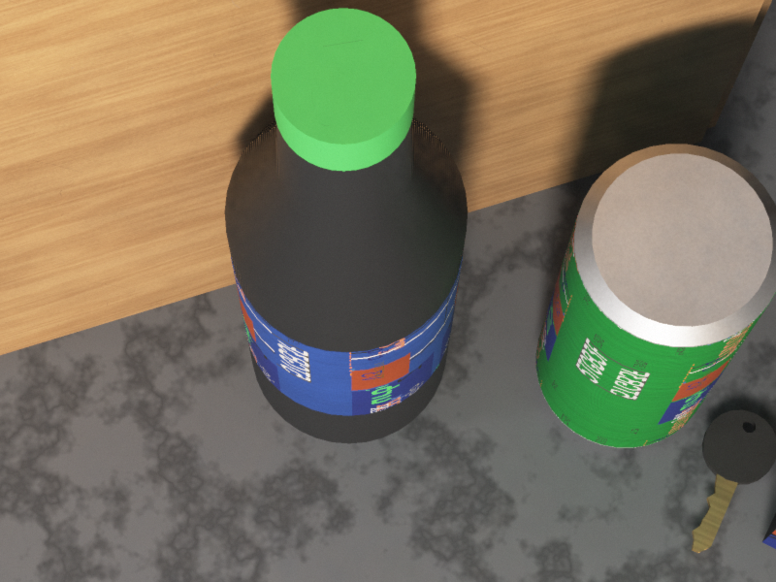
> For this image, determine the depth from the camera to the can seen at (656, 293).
54.5cm
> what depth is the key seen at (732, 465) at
66.7cm
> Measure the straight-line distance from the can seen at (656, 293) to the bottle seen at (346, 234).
8.6cm
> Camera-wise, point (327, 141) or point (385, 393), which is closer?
point (327, 141)
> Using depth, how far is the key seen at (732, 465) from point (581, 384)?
7.5cm
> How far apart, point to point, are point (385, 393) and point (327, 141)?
17.1cm
